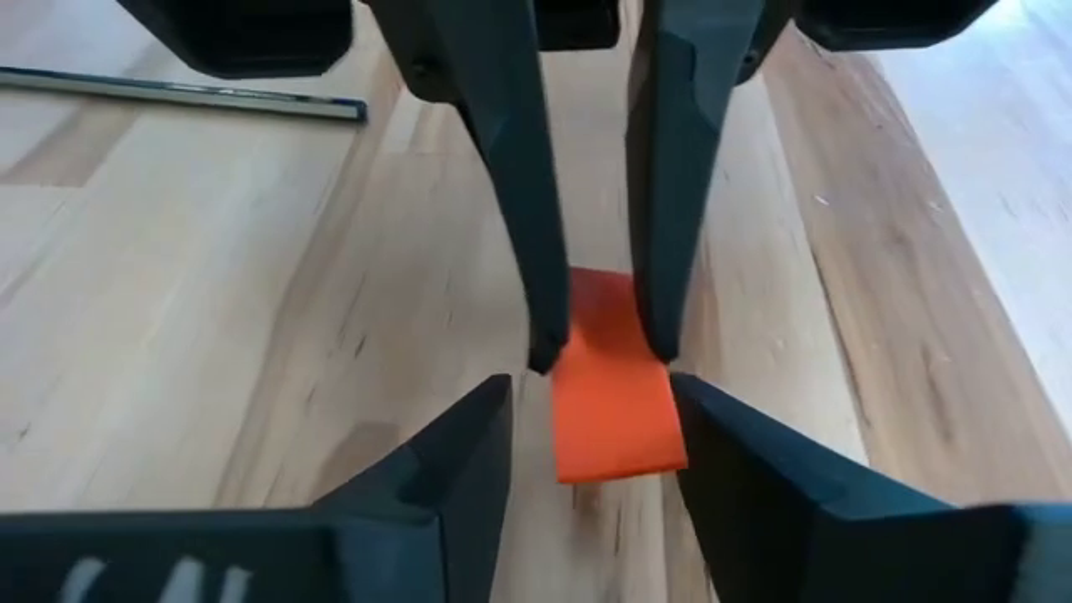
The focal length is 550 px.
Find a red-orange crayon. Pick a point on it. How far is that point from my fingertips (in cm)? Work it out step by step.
Where the fingertips would meet: at (598, 394), depth ~ 10.9 cm
Red-orange crayon: at (618, 399), depth ~ 9.0 cm
Ahead = object depth - fingertip depth = 9.0 - 10.9 = -1.9 cm
Right of the fingertips ~ 0.2 cm
Down from the fingertips ~ -0.2 cm
Total distance = sqrt(ahead**2 + right**2 + down**2) = sqrt((-1.9)**2 + 0.2**2 + (-0.2)**2) = 1.9 cm
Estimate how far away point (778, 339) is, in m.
0.133
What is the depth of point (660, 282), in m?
0.092
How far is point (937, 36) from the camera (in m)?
0.097
